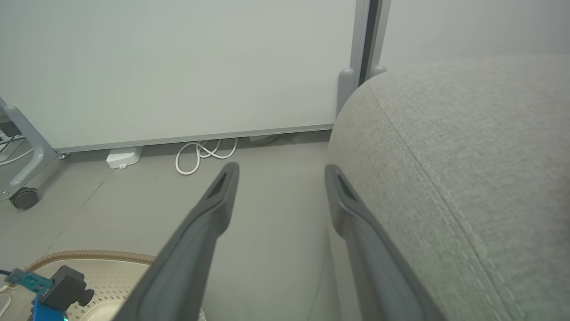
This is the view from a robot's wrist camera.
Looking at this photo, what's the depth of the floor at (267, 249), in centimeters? 46 centimeters
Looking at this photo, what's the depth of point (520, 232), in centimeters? 10 centimeters
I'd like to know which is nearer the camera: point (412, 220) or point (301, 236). point (412, 220)
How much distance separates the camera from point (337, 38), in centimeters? 50 centimeters
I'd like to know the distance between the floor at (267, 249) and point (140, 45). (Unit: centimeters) 55 centimeters
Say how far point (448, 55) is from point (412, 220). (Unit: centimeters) 60 centimeters
